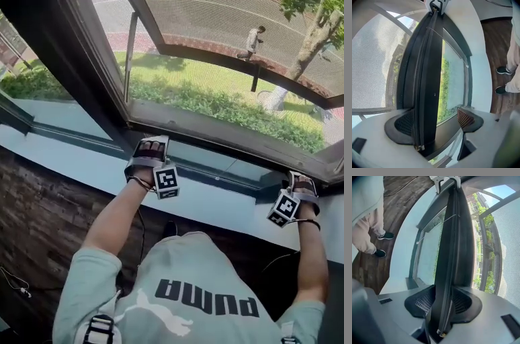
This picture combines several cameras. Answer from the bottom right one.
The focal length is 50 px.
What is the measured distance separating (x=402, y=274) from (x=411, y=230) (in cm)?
74.4

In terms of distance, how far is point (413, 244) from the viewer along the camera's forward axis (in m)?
0.847

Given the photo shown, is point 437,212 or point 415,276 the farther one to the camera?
point 415,276

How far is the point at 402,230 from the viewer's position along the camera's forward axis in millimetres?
716

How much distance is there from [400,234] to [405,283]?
719 mm

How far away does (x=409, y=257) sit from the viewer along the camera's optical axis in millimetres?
815

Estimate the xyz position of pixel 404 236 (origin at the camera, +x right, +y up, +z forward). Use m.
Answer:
(-0.521, 0.374, 0.748)

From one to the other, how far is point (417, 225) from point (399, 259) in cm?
62.9

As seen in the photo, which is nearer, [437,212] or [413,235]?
[437,212]

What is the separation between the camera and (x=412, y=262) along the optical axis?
33.15 inches

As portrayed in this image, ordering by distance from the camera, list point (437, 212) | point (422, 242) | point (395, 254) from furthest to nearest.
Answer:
point (422, 242)
point (395, 254)
point (437, 212)

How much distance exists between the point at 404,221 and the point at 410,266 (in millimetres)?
753

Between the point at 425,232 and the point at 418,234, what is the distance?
0.127 m

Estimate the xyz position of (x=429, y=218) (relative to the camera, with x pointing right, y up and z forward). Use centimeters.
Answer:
(-9.8, 55.5, 58.8)

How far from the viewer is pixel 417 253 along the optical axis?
2.835 ft

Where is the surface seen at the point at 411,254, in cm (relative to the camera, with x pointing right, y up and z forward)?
(-40.2, 9.4, 83.4)

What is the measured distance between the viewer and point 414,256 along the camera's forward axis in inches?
33.82

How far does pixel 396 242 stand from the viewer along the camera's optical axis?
0.695 metres

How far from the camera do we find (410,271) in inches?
32.55

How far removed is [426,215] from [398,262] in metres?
0.766

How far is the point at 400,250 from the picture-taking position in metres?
0.734

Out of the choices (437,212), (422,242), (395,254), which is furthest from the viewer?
(422,242)
